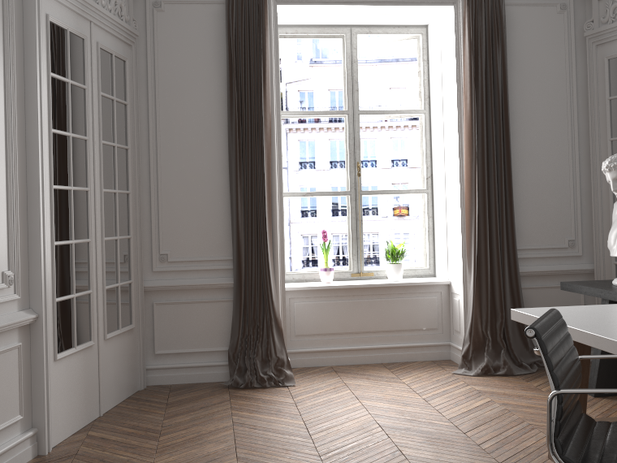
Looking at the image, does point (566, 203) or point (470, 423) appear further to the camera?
point (566, 203)

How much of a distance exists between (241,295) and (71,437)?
5.68 ft

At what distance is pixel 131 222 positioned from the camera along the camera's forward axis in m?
5.35

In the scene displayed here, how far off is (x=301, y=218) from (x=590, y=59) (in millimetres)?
4364

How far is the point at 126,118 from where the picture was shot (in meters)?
5.32

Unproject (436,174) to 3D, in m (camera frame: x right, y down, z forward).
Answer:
(1.16, -0.52, 6.52)

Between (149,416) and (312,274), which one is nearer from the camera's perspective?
(149,416)

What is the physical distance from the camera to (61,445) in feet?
13.7

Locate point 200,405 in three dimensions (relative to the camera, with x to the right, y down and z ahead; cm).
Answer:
(-74, 120, 499)

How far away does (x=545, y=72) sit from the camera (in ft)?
19.9

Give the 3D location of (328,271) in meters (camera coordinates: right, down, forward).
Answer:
(0.17, 0.35, 6.29)

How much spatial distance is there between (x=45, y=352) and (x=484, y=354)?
134 inches

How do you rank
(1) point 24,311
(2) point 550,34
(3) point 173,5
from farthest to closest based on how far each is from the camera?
(2) point 550,34 → (3) point 173,5 → (1) point 24,311

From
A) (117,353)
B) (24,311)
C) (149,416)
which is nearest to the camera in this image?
(24,311)

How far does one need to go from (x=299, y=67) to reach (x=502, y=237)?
14.6 ft

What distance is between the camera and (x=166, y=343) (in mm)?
5664

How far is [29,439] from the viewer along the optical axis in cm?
394

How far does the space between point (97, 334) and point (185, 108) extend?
1930mm

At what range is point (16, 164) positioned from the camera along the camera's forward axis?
386cm

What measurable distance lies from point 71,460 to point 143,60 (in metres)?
3.09

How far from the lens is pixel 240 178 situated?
5650mm

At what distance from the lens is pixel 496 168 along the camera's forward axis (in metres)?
5.93

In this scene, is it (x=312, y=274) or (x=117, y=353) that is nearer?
(x=117, y=353)
